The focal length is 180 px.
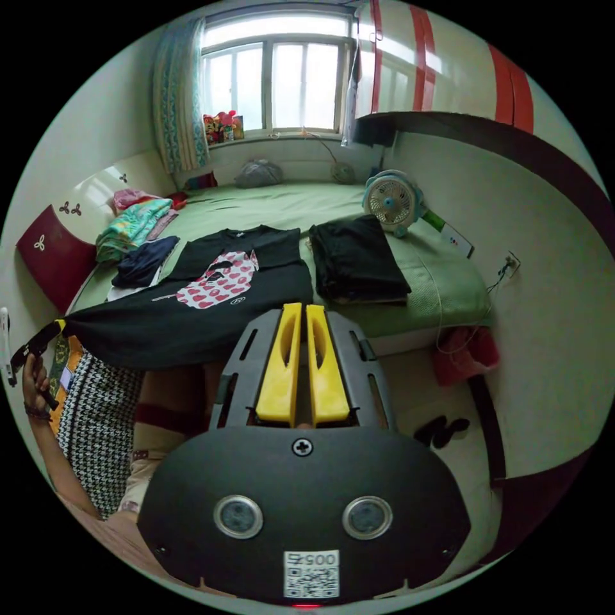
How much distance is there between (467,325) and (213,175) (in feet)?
7.592

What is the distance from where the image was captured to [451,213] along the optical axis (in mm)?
840

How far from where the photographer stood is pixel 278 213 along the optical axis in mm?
908

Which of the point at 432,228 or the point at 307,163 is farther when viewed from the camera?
the point at 307,163

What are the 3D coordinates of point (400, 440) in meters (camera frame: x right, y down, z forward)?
(0.030, 0.042, 0.045)

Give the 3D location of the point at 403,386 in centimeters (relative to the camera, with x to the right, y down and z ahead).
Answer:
(49.6, 39.8, 82.2)

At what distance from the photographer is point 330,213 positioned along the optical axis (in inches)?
35.67

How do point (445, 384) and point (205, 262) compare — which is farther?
point (445, 384)

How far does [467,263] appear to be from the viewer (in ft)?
2.221

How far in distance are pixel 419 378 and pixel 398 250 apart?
693mm

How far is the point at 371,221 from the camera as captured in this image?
1.929 ft

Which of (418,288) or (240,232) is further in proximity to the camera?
(240,232)

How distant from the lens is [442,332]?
29.43 inches

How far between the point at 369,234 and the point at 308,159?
1.443 m

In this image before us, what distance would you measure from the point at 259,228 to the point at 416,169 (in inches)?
54.32

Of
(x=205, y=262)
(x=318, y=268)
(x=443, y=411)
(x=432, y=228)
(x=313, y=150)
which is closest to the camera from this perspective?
(x=318, y=268)

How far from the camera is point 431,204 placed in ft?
3.255

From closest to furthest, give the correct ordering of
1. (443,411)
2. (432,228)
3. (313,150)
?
(443,411) < (432,228) < (313,150)

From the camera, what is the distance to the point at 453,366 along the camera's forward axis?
680 millimetres

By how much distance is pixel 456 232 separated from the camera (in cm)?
83.4

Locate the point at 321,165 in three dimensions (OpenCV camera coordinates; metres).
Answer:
(0.116, -1.407, 1.405)

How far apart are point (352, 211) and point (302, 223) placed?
357 mm

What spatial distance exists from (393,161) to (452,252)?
129.9cm
